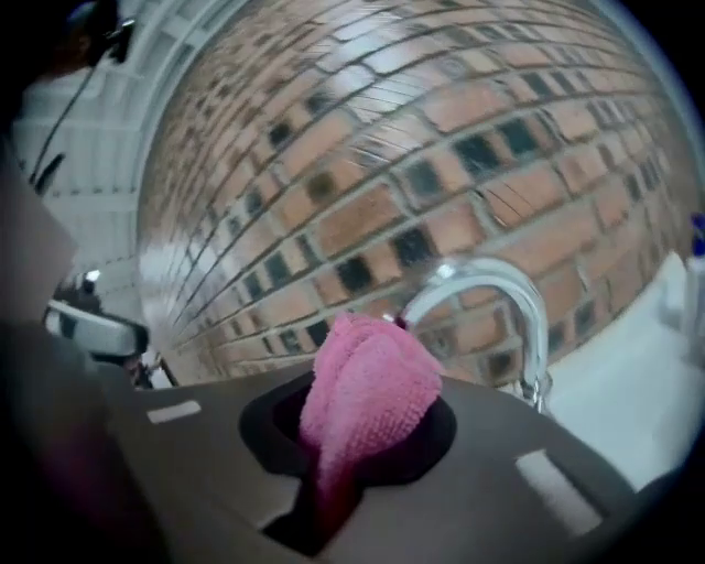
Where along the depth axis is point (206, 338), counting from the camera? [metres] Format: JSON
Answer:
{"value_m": 0.444}
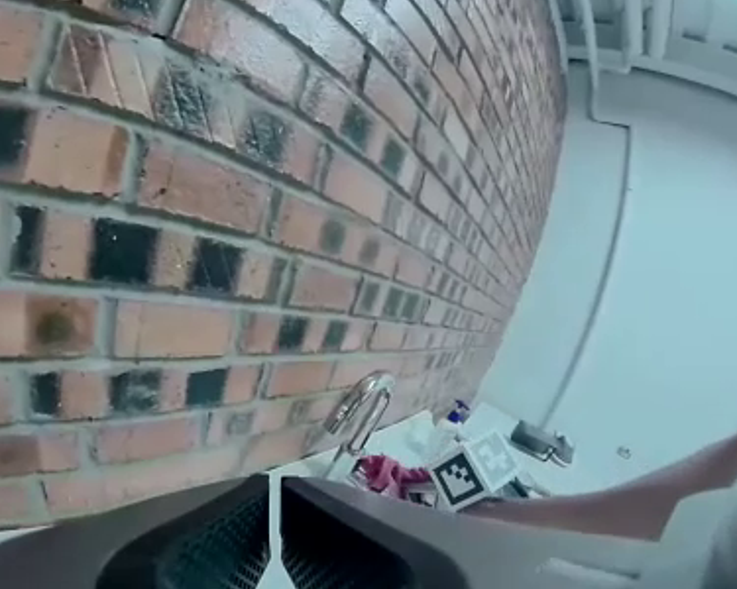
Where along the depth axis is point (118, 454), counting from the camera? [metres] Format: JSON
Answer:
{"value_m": 0.185}
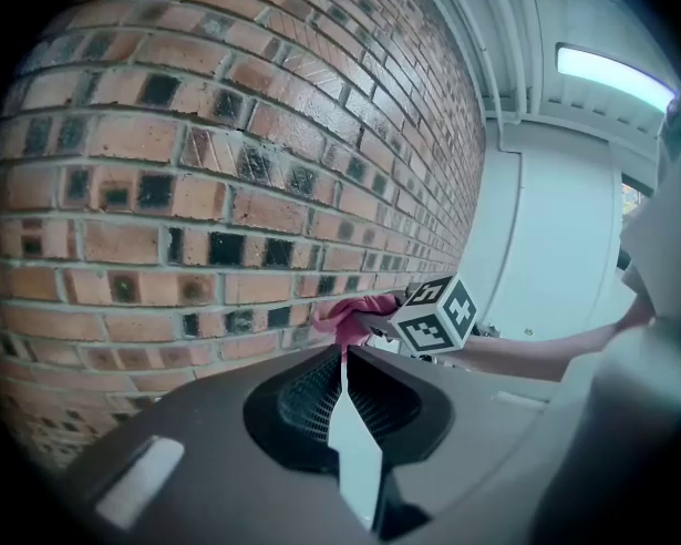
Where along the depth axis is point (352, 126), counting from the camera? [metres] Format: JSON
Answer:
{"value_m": 0.242}
